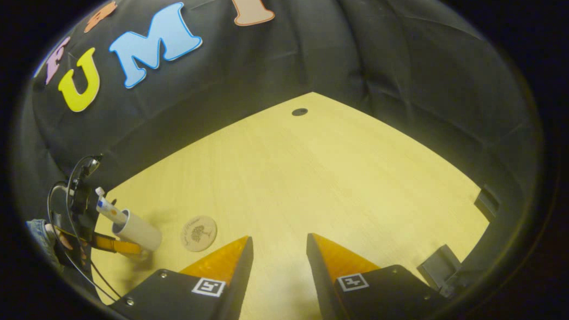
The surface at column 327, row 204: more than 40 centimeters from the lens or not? no
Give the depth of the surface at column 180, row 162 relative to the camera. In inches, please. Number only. 22.3
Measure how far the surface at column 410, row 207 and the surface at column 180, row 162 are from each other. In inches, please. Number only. 27.2
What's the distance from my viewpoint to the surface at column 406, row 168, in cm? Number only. 28.5
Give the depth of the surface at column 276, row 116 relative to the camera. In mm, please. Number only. 607
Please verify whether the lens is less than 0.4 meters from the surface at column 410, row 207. yes
